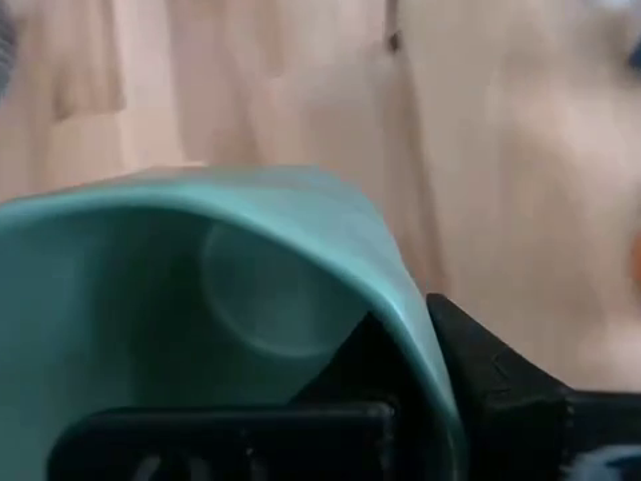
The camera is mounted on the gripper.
How far into the scene is the spot at (317, 92), counting from the camera?
10.4 inches

Taking depth into account, what's the distance between the spot at (472, 394) and the spot at (100, 92)?
11.5 inches

What's the distance from my viewpoint to the spot at (401, 191)?
9.9 inches

does the camera sit more than 1.8 inches from the spot at (472, 394)
Yes

whats closer to the camera the spot at (362, 80) or the spot at (501, 400)
The spot at (501, 400)

How far into the scene is the spot at (100, 92), counting from the camera?
11.0 inches

Say how far the spot at (532, 281) is from the spot at (362, 80).
6.1 inches

Based on this photo, what's the distance between the spot at (317, 92) and the spot at (501, 400)?
9.4 inches

